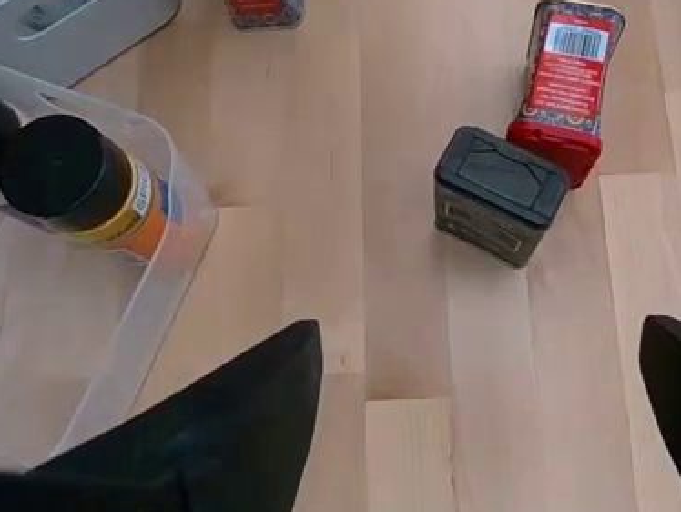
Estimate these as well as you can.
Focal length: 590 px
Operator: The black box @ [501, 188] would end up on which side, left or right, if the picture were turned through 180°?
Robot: left
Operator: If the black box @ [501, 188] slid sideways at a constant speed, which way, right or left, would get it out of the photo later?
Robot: left
